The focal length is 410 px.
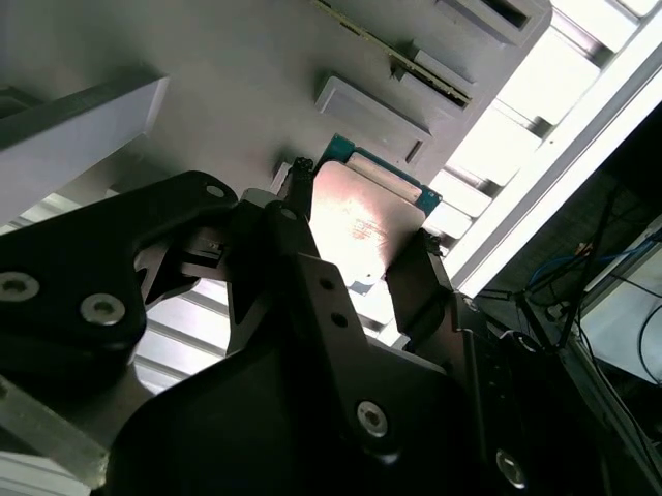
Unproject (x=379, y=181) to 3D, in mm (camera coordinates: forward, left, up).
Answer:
(147, -18, 23)

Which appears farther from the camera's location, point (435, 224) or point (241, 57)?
point (435, 224)

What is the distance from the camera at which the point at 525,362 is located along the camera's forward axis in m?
0.099

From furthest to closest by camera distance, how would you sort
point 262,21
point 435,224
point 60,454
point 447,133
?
point 435,224
point 447,133
point 262,21
point 60,454

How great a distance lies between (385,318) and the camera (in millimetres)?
283

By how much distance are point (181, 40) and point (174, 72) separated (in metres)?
0.015

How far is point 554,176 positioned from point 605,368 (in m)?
1.484

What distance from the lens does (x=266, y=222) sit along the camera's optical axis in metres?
0.108

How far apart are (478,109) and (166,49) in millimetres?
152

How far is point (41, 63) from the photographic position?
0.645 feet

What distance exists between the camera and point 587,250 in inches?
44.72

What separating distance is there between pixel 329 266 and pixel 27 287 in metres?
0.056

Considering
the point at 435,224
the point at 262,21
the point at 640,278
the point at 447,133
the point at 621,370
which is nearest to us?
the point at 262,21

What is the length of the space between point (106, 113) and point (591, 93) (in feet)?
0.729

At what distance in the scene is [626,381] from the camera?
1.414 metres

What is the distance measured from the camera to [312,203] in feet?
0.471

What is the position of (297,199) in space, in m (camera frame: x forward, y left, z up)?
(0.127, 0.010, 0.014)

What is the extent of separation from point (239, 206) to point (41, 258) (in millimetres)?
54

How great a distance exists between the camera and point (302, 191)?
0.434 feet

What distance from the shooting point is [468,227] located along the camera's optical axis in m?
0.244

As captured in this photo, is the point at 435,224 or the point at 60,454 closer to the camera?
the point at 60,454

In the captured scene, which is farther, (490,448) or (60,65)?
(60,65)

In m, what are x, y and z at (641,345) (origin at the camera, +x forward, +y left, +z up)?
(1.236, -0.953, -0.304)
